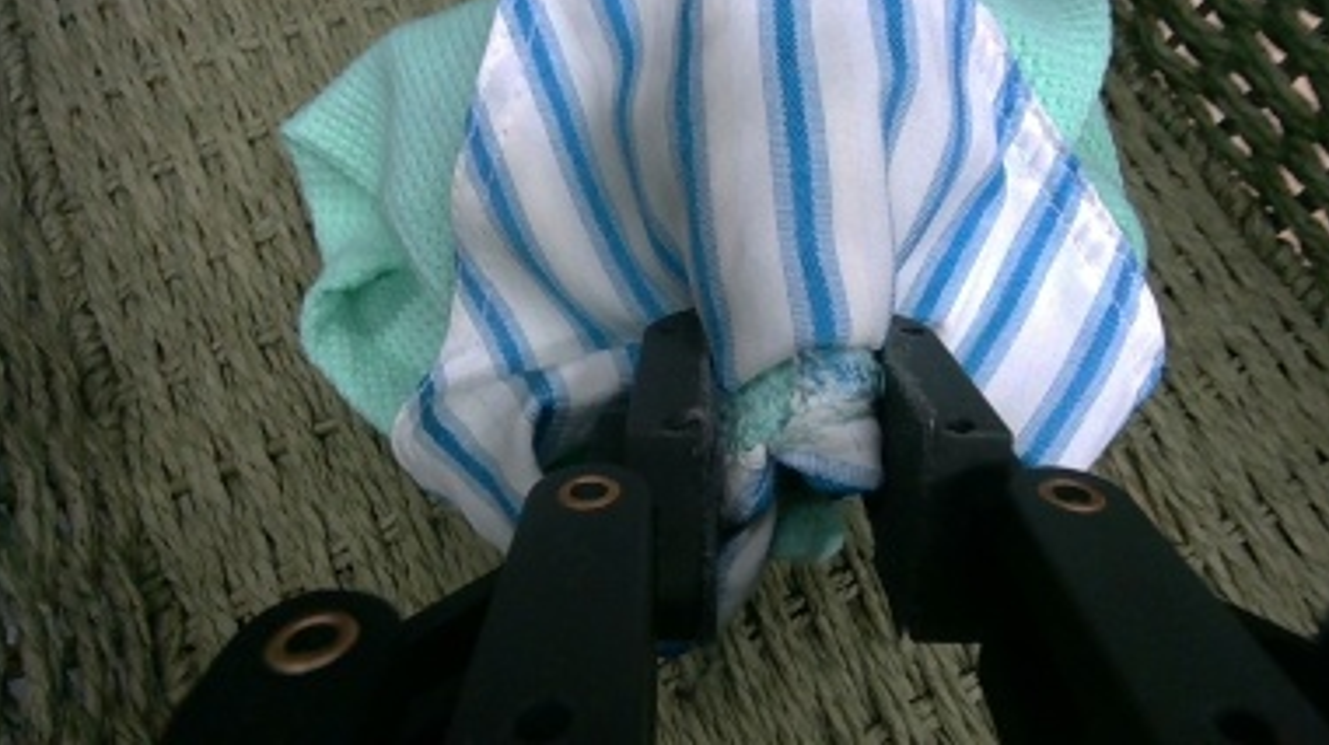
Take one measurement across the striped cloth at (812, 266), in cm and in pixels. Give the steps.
Real size ≈ 10.1 cm
Edge pixels: (457, 177), (1163, 354)
Size in the image = √((1163 − 457)² + (354 − 177)²) = 728 px
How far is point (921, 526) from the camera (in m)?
0.08
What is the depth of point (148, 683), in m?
0.14
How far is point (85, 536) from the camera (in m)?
0.15
